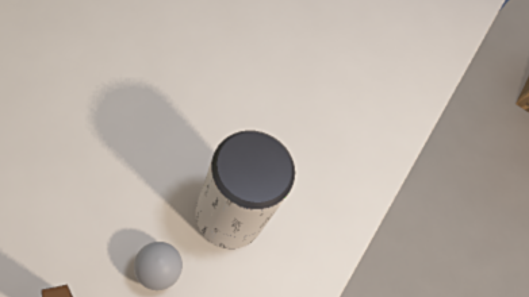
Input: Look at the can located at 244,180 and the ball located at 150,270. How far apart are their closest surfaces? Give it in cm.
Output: 3.2 centimetres
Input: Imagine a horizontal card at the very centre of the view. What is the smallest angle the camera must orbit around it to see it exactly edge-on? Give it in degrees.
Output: 62°
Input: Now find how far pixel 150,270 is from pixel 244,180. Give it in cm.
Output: 11.7 centimetres
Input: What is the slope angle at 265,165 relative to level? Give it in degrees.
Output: 0°
